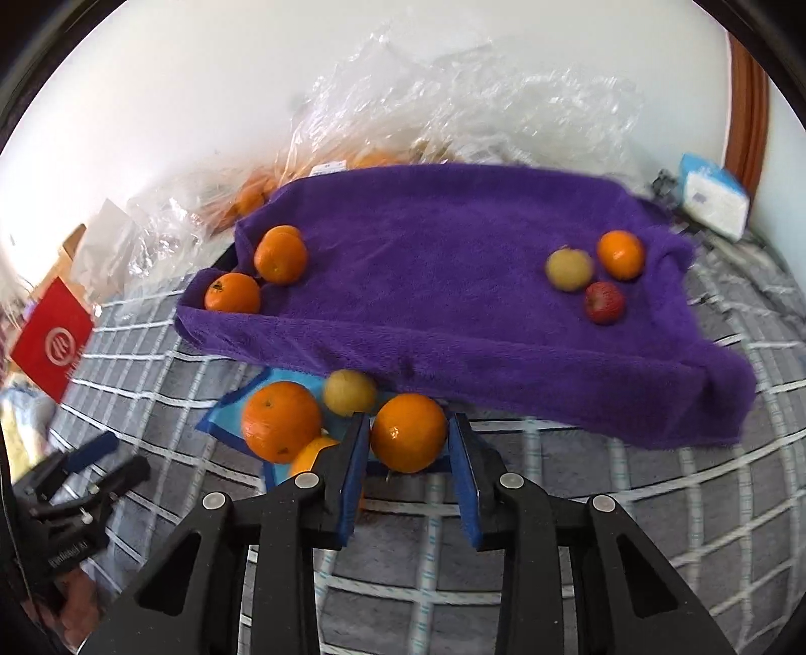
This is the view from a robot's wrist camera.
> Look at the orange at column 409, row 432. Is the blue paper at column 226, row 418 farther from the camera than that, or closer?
Farther.
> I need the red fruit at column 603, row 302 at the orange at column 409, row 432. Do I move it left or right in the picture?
Left.
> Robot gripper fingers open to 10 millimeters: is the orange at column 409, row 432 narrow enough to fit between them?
No.
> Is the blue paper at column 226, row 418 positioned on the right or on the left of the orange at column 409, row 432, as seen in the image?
Left.
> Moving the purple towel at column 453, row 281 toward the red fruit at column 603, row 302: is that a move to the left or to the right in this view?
Right.
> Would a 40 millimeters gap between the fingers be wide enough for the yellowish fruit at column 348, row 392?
Yes.
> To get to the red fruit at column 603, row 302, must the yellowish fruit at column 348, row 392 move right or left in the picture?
Right.
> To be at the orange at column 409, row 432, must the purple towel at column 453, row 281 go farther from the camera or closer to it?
Closer.
